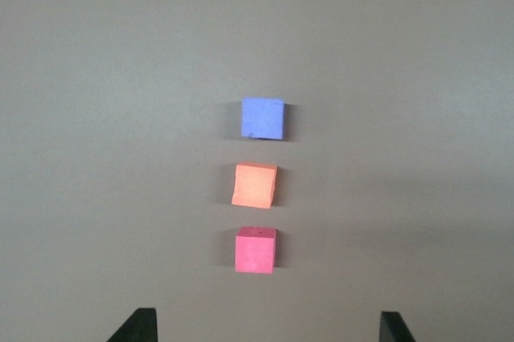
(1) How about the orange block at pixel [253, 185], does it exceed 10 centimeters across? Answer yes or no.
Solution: No.
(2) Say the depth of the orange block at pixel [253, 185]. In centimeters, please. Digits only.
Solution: 58.3
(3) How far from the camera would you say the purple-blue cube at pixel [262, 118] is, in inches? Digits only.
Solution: 22.4
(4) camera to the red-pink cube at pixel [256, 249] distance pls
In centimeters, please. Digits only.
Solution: 60.0
